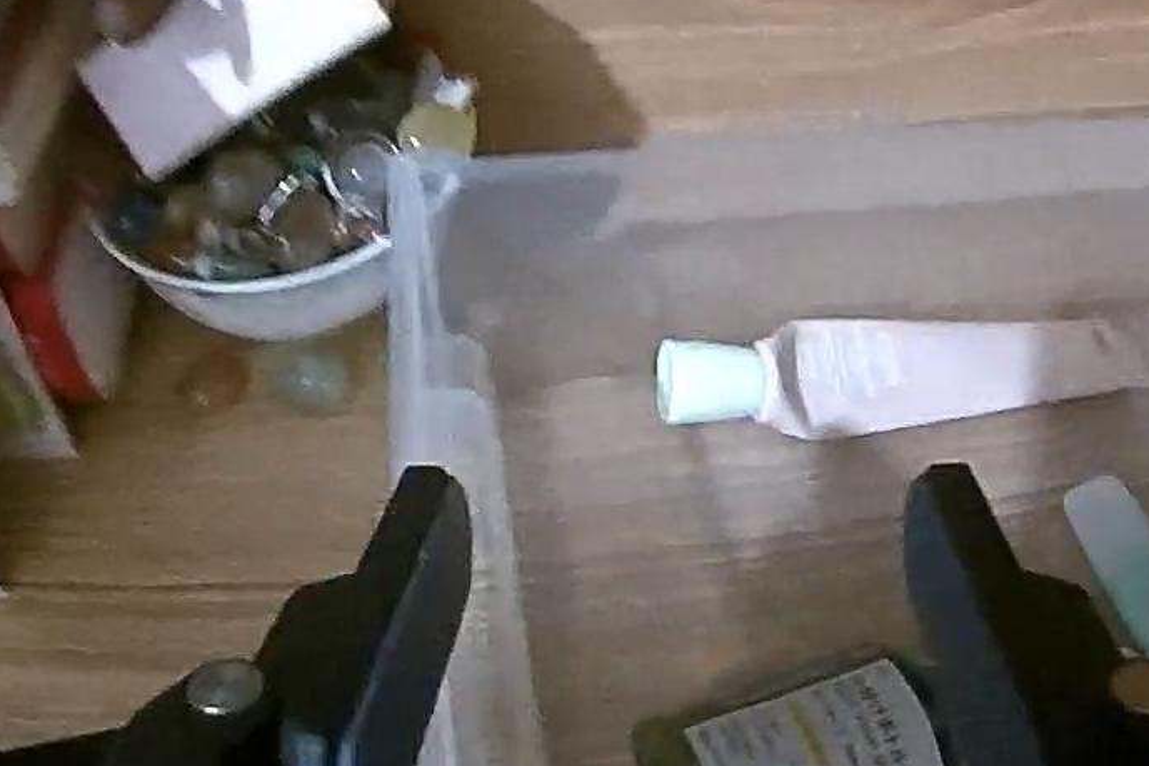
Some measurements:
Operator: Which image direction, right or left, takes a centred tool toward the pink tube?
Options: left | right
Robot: right
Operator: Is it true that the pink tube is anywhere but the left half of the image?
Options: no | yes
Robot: yes
